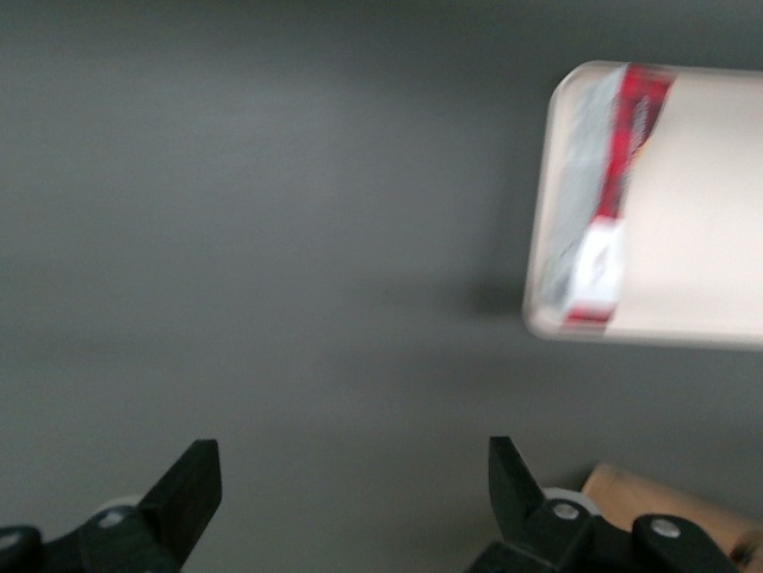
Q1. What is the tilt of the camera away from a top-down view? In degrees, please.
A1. about 12°

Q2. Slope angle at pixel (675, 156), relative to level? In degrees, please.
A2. about 0°

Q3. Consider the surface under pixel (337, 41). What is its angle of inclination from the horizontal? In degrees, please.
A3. about 0°

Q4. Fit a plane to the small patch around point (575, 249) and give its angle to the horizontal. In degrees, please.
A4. about 87°

